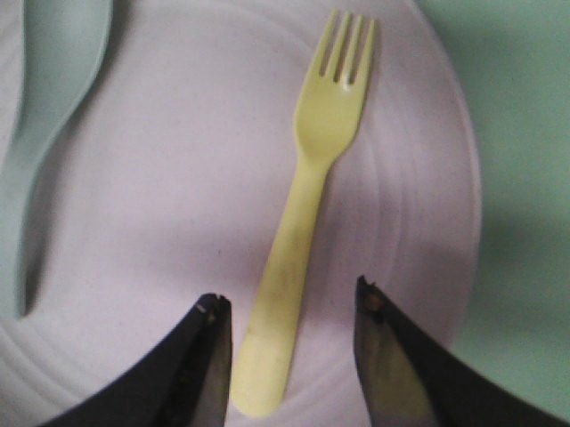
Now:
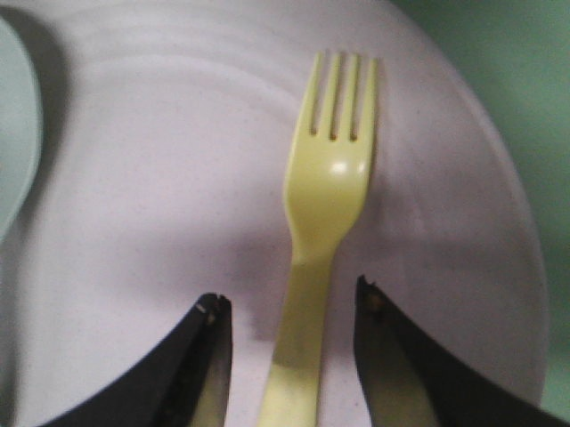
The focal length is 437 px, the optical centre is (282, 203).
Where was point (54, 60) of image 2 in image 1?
out of view
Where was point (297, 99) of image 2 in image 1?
[311, 48]
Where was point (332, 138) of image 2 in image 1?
[335, 81]
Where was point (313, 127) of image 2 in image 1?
[321, 70]
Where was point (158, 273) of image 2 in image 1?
[182, 177]
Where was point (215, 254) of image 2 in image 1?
[230, 166]
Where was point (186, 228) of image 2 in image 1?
[210, 142]
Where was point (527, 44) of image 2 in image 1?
[483, 31]
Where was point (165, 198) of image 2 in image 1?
[195, 116]
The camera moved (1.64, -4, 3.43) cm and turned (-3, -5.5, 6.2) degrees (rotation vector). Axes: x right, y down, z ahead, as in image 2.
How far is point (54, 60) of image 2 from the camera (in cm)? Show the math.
Match in image 1: out of view, so can't triangulate
Depth by eye ≈ 13.9 cm
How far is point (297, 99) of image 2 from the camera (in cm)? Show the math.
Match in image 1: (311, 48)
Lens distortion: small
With the camera's turn undone = (311, 48) rotated by (3, 5.5, -6.2) degrees = (336, 16)
Parallax in y = 16 − 99 = -83 px
Pixels from centre = 16 − 203 = -187 px
Depth = (focal length × move down − pixels from centre × move ahead) ÷ parallax = (437 × (-4) − (-187) × 3.43) ÷ (-83) = (-1748 − (-641.41)) ÷ (-83) = -1106.59 ÷ (-83) = 13.3 cm
